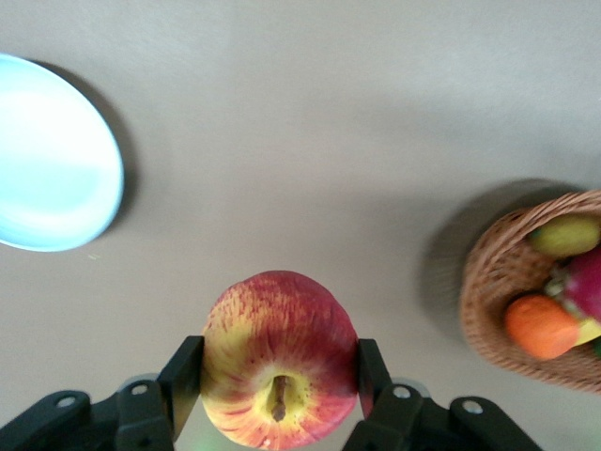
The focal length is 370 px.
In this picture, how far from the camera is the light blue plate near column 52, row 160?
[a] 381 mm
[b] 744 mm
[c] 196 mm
a

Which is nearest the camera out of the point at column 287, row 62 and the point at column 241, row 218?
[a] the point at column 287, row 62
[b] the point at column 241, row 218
a

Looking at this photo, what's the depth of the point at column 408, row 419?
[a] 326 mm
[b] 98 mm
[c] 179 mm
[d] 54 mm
b

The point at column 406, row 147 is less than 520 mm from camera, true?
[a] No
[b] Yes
b

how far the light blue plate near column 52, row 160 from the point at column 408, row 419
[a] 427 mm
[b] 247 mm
a

